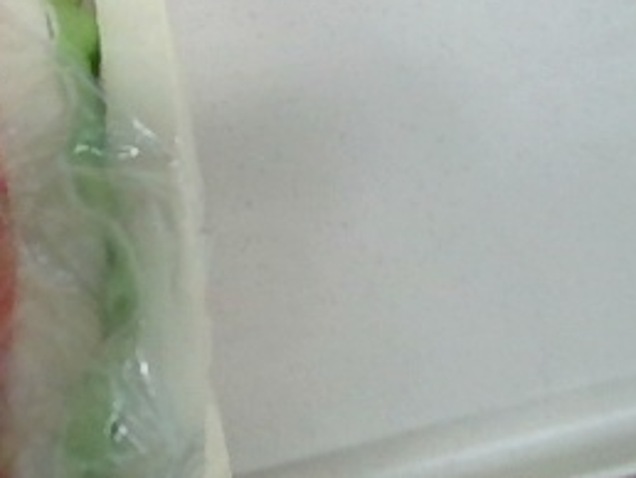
Pixel 597,410 is further than pixel 97,20 by how much?
A. 1.1 inches
B. 2.1 inches
C. 0.5 inches
D. 4.3 inches
Answer: D. 4.3 inches
What distance separates pixel 489,392 from the camera?
A. 15.2 inches
B. 9.7 inches
Answer: B. 9.7 inches
Need depth of the sandwich at pixel 20,269 from the camera.
A. 1.5 inches
B. 2.7 inches
C. 9.0 inches
D. 5.0 inches
Answer: D. 5.0 inches
Pixel 533,121 — depth?
A. 14.8 inches
B. 8.9 inches
C. 5.4 inches
Answer: B. 8.9 inches
From this vantage point, how far off is pixel 75,412?
A. 15.9 inches
B. 8.7 inches
C. 4.8 inches
Answer: C. 4.8 inches
